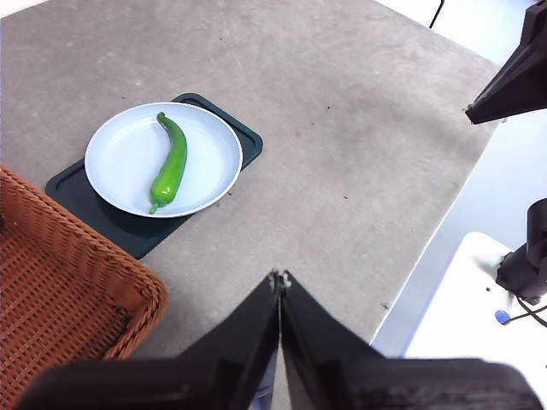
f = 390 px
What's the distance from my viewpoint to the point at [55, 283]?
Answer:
Approximately 42.3 centimetres.
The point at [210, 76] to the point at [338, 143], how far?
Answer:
Looks like 24.6 centimetres.
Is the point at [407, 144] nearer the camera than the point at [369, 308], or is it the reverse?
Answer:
Pretty sure it's the point at [369, 308].
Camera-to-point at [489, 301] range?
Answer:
Roughly 49.7 centimetres from the viewpoint.
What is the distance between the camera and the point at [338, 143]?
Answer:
Depth: 61.8 centimetres.
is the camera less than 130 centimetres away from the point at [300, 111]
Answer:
yes
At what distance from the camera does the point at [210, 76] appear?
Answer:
Roughly 66.0 centimetres from the viewpoint.
